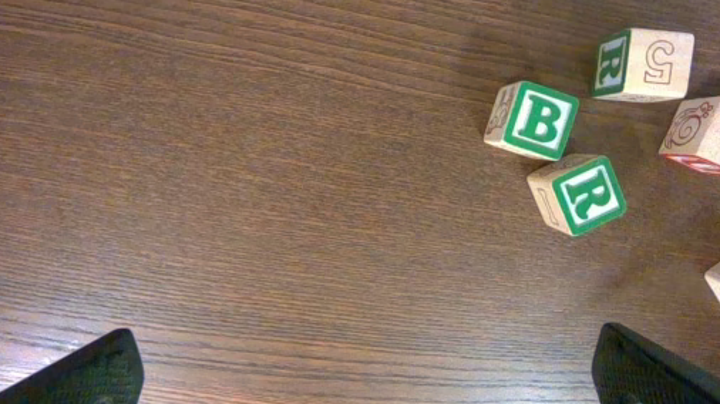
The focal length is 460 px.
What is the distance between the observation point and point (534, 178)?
0.769ft

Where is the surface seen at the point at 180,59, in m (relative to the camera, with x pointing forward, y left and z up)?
(0.234, 0.091, 0.073)

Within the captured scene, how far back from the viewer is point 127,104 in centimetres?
23.6

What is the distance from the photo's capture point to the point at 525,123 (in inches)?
8.24

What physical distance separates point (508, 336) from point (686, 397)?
19.4cm

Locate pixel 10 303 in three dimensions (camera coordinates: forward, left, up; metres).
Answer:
(0.248, 0.185, -0.054)

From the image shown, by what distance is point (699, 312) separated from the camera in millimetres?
255

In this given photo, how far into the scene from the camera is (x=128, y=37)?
23.2 cm

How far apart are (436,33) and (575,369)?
0.20 m

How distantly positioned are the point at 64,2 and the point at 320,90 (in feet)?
0.44

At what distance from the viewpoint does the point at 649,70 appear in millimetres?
206

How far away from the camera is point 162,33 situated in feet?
0.76

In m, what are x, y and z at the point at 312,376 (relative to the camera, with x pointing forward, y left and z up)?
(0.255, 0.026, -0.095)

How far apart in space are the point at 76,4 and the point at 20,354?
186mm

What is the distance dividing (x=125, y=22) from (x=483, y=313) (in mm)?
240

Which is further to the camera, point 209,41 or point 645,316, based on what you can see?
point 645,316

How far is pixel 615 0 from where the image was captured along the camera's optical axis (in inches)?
9.18

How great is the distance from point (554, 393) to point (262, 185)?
0.20 m

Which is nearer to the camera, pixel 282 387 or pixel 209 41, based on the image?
pixel 209 41

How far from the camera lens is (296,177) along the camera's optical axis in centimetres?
24.2
